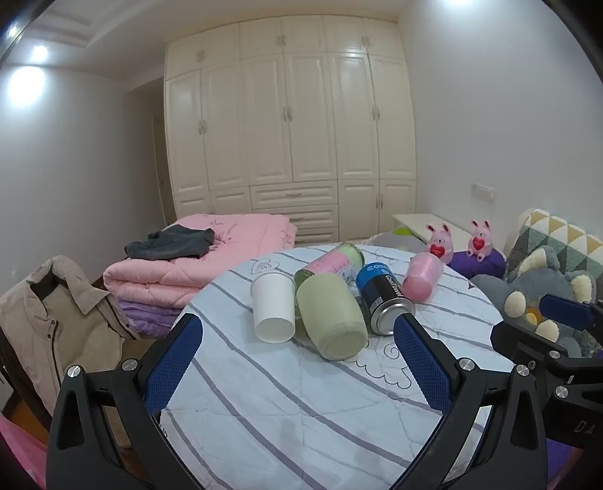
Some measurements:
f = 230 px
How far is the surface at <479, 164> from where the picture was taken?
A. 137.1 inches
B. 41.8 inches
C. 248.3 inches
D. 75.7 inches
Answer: B. 41.8 inches
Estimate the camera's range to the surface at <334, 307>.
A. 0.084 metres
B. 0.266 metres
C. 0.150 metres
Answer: B. 0.266 metres
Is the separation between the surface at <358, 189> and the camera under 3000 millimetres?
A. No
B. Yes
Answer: B. Yes
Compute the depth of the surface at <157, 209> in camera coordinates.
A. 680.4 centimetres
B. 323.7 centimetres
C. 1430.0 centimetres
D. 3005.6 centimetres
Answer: B. 323.7 centimetres
